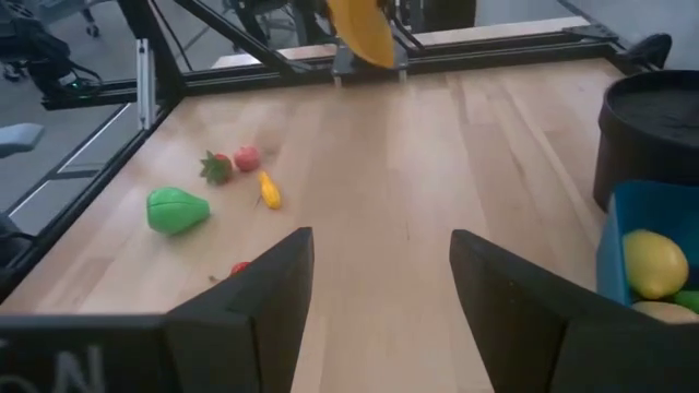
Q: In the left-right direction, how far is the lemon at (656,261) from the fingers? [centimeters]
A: Right: 19.8 cm.
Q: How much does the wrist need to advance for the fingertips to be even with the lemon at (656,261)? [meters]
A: 0.110 m.
